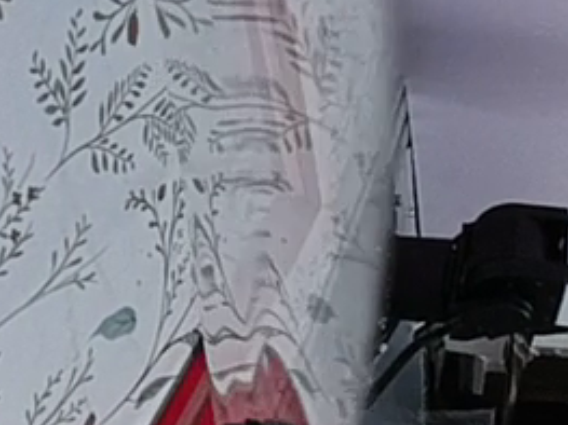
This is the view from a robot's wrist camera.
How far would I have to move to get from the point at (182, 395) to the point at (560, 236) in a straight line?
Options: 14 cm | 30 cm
30 cm
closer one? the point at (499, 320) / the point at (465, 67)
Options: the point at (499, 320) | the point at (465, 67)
the point at (499, 320)
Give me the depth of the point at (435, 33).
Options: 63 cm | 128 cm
63 cm
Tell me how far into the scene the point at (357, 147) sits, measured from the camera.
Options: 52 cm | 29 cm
52 cm
